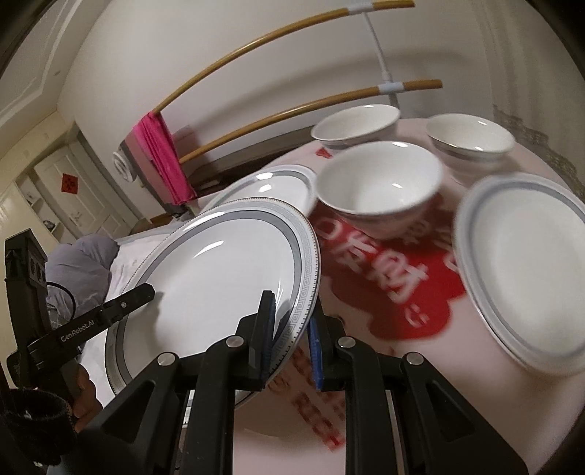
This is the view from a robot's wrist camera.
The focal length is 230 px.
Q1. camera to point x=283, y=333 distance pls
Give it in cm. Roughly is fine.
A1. 9

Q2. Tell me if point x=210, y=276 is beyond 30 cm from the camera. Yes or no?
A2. no

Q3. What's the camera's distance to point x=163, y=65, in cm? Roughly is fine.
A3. 116

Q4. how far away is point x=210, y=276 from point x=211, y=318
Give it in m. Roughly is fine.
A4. 0.03

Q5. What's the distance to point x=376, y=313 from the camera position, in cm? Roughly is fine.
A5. 16

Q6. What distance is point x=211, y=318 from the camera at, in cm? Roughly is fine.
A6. 14

